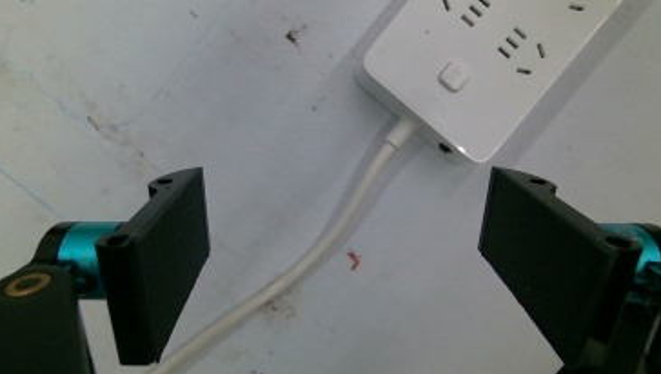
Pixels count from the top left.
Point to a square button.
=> (454, 73)
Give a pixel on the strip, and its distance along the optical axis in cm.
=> (491, 53), 21 cm
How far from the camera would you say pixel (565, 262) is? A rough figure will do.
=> 8 cm
